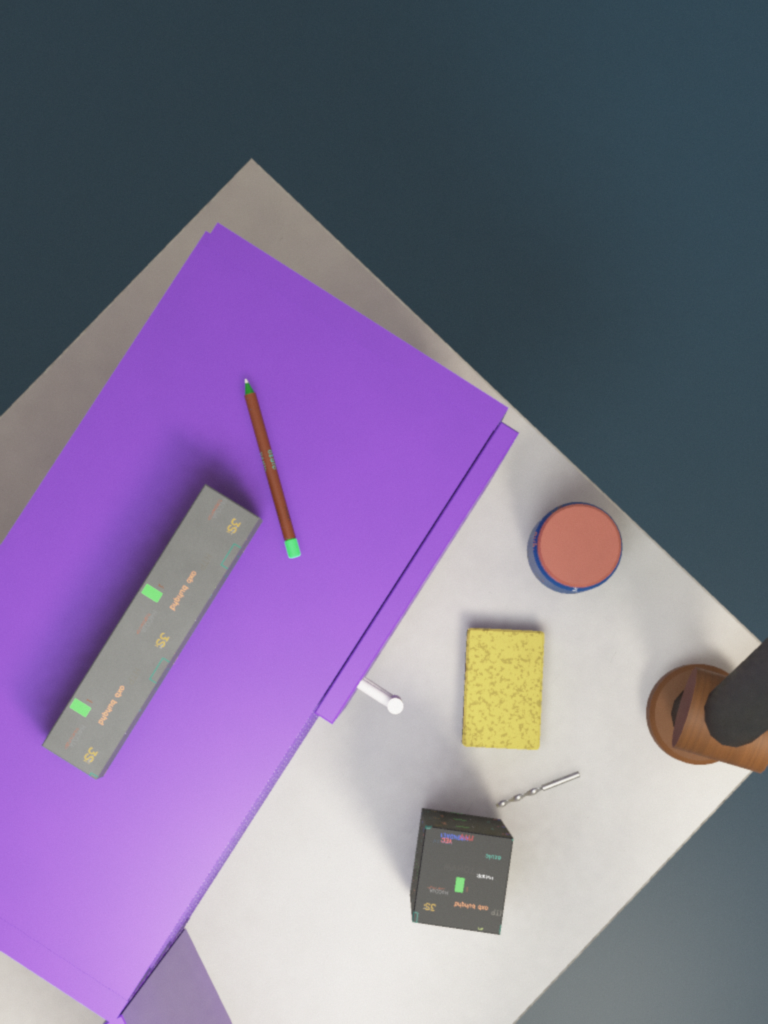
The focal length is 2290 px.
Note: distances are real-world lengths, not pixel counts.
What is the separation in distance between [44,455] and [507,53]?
1155 mm

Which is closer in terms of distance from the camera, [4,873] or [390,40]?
[4,873]

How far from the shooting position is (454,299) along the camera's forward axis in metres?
2.851

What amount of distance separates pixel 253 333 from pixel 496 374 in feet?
4.530

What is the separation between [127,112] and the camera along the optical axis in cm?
286.7

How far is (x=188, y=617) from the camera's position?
1.433 m

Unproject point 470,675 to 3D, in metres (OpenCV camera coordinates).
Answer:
(0.072, 0.136, 1.905)

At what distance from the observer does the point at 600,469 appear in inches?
111.71

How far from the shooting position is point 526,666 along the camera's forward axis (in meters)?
1.905

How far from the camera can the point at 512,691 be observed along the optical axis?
1.904 metres

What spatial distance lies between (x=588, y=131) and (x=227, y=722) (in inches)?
61.59

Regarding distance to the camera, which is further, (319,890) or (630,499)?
(630,499)

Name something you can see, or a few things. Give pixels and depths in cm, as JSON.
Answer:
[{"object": "pen", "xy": [271, 471], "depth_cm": 147.0}, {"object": "box", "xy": [152, 633], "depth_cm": 143.2}]

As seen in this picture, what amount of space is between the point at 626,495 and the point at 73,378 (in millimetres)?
1057

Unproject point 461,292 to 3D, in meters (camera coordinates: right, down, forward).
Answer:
(0.097, -0.274, 2.851)

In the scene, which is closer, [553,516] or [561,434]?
[553,516]

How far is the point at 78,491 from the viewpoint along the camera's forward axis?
147.8cm

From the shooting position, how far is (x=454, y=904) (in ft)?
5.648
